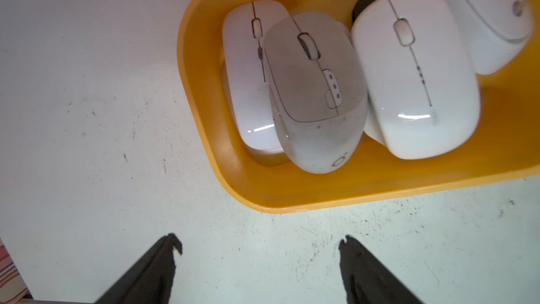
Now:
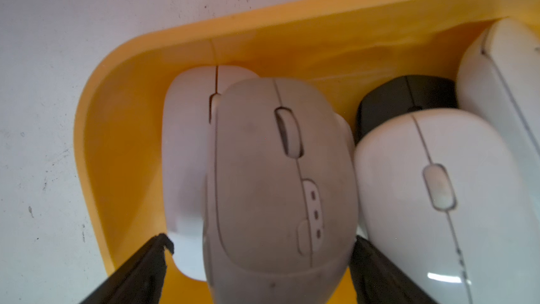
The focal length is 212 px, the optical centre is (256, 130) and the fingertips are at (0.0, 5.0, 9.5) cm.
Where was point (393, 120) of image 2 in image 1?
[374, 1]
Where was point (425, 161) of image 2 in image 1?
[394, 19]
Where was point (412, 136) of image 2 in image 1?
[384, 5]
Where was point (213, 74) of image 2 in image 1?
[250, 7]
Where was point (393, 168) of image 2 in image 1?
[375, 29]
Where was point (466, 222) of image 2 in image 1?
[422, 49]
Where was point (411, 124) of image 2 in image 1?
out of view
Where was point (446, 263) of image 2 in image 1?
[410, 78]
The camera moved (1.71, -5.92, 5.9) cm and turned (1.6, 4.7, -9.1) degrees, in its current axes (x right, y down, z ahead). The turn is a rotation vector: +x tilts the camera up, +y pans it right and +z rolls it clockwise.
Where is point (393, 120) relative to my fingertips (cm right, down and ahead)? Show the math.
In image 1: (374, 1)
Lens distortion: small, but non-square pixels can throw off triangulation
Estimated depth ≈ 9.0 cm
Right of the camera = (x - centre x) × depth / focal length = (393 - 256) × 9.0 / 212 = 5.8 cm
Down from the camera = (y - centre y) × depth / focal length = (120 - 130) × 9.0 / 212 = -0.4 cm
Offset = (right, down, depth) - fingertips = (5.8, -0.4, 9.0) - (0.0, 5.0, 9.5) = (5.8, -5.4, -0.5) cm
Between the fingers? no
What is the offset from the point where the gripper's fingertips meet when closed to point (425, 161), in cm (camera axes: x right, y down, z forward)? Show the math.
In image 1: (394, 19)
Lens distortion: small, but non-square pixels can throw off triangulation
Estimated depth ≈ 8.3 cm
Right of the camera = (x - centre x) × depth / focal length = (425 - 256) × 8.3 / 212 = 6.6 cm
Down from the camera = (y - centre y) × depth / focal length = (161 - 130) × 8.3 / 212 = 1.2 cm
Offset = (right, down, depth) - fingertips = (6.6, 1.2, 8.3) - (0.0, 5.0, 9.5) = (6.6, -3.8, -1.2) cm
Between the fingers? no
